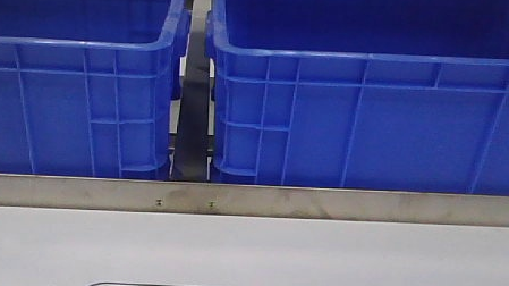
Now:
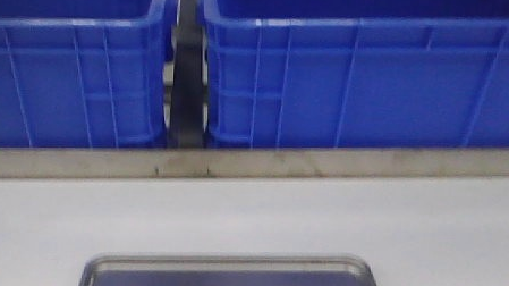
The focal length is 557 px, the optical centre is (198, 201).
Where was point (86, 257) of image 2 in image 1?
[82, 285]
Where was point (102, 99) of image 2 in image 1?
[108, 124]
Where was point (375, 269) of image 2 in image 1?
out of view
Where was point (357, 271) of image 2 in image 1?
out of view
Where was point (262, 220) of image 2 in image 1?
[266, 256]
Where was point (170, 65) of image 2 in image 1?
[177, 102]
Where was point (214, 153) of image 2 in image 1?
[218, 187]
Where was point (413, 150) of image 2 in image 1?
[421, 193]
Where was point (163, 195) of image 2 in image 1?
[165, 227]
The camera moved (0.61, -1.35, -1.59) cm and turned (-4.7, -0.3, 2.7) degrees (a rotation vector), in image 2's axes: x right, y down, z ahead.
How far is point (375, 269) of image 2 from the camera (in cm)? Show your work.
Match in image 1: out of view, so can't triangulate
Depth by eye ~ 47.7 cm
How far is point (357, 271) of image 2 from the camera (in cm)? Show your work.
Match in image 1: out of view, so can't triangulate
Depth by eye ~ 46.8 cm
